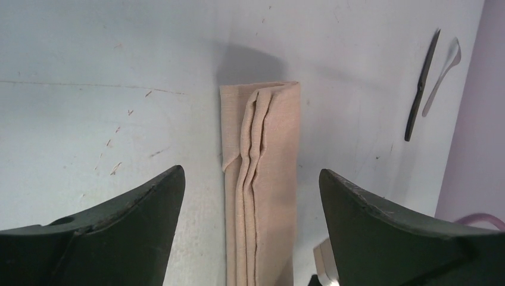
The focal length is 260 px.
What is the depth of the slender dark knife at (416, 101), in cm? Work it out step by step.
Real size: about 20.9 cm
Endpoints: (405, 141), (436, 32)
Size in pixels = sqrt((436 - 405)^2 + (141 - 32)^2) = 113 px
Depth = focal length * real size / size in pixels = 260 * 20.9 / 113 = 48.1 cm
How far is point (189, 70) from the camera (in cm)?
21.0
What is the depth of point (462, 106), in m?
0.66
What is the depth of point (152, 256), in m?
0.10
